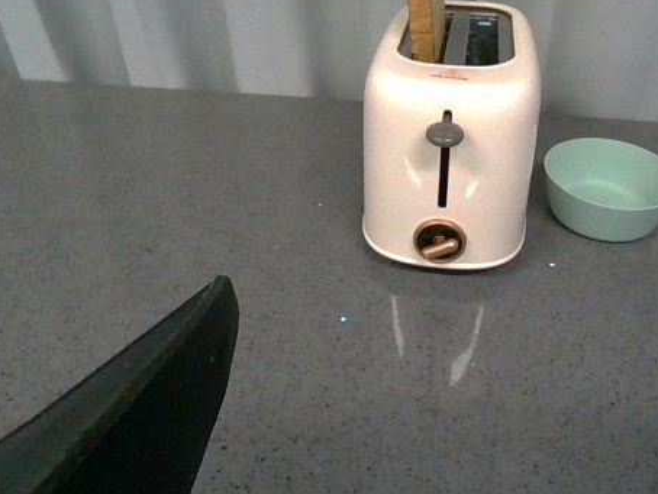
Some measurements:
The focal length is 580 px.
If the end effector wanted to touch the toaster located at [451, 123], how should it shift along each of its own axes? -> 17 millimeters right; 85 millimeters down; 260 millimeters forward
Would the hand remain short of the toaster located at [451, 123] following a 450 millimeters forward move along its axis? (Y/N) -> N
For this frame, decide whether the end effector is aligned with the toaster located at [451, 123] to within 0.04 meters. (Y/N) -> N
